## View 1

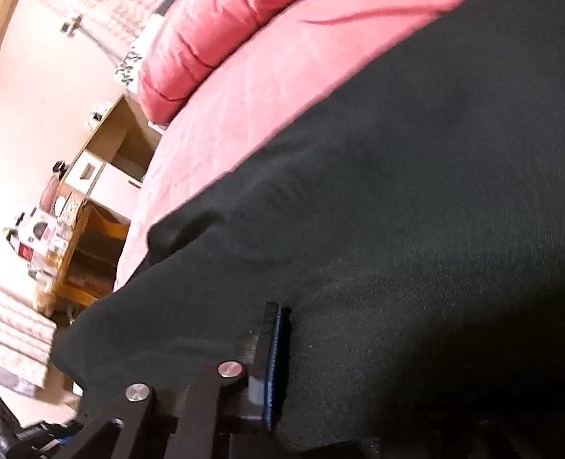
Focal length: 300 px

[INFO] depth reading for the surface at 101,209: 1.387 m
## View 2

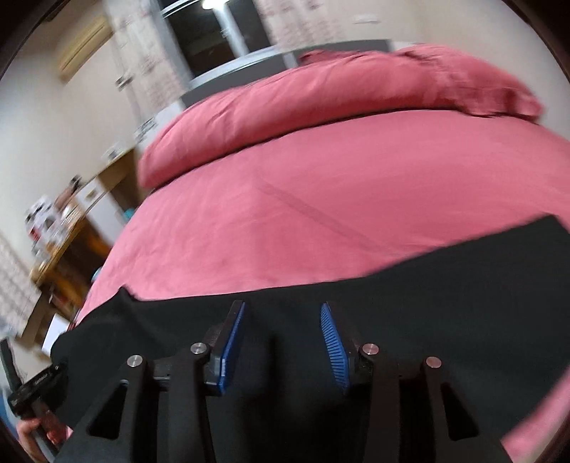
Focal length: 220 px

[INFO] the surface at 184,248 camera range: 0.325 m
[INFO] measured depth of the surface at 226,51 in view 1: 0.581 m
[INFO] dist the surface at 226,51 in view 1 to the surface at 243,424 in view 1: 0.695 m
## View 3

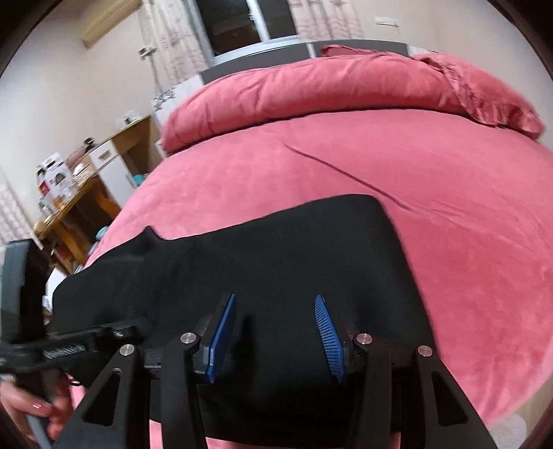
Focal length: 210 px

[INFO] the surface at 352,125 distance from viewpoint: 0.435 m
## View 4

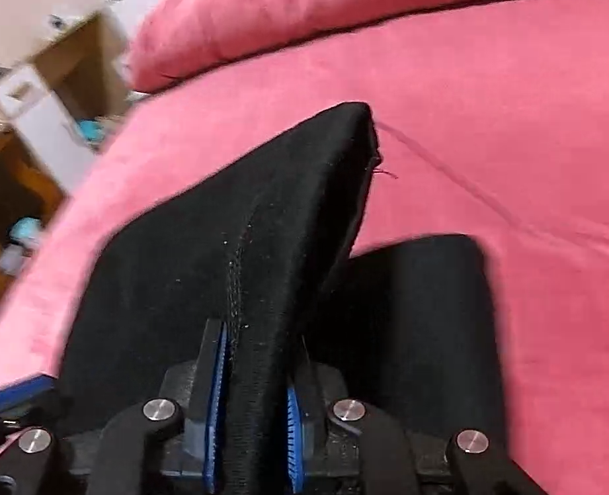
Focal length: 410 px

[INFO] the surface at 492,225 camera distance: 0.273 m
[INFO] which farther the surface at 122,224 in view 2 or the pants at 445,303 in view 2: The surface at 122,224 in view 2
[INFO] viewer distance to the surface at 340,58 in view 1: 0.221 m
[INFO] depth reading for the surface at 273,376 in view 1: 0.082 m
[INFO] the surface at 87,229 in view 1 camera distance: 1.285 m
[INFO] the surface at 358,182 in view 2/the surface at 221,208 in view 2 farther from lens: The surface at 221,208 in view 2
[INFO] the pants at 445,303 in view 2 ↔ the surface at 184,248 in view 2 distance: 0.344 m
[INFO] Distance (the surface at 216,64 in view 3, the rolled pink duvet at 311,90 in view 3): 1.576 m
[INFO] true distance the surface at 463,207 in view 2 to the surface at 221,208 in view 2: 0.373 m
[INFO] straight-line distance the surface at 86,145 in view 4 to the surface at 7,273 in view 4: 0.748 m
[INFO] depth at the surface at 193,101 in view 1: 0.603 m
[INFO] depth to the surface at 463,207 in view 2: 0.196 m
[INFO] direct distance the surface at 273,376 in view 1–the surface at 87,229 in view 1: 1.555 m
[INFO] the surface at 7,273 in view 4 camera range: 1.174 m
